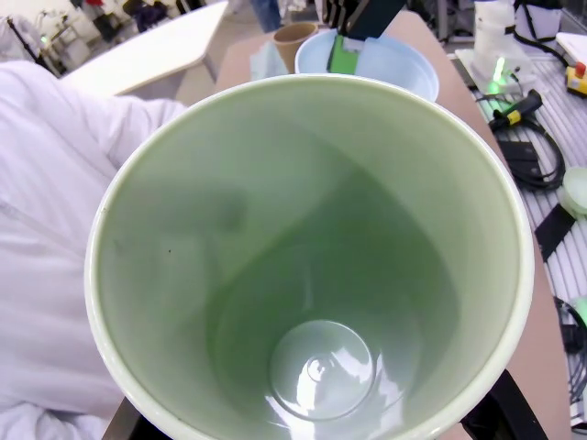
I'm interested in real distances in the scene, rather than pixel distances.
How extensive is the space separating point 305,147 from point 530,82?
96.2 cm

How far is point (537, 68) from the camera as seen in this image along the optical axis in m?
0.777

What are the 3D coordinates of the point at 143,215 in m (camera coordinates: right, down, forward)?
(-0.046, -0.003, 0.096)

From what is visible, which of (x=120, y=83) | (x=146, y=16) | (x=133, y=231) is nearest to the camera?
(x=133, y=231)

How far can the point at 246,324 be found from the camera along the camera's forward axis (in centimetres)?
14.9

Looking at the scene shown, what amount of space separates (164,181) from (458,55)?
107.5 centimetres

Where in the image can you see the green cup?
(307, 261)

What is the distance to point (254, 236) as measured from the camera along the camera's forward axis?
137 mm

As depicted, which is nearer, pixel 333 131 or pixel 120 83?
pixel 333 131

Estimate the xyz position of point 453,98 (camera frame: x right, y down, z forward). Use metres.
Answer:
(0.325, -0.258, 0.594)

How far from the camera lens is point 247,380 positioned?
0.142 metres

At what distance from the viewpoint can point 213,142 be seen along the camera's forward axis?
4.21 inches

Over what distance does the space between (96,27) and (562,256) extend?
220.00 inches

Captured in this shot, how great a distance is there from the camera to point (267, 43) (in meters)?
0.838

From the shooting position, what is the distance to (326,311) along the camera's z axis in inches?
6.67

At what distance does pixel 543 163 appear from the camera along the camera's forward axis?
24.42 inches

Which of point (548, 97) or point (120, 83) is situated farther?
point (120, 83)

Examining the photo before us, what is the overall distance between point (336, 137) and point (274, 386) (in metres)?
0.124
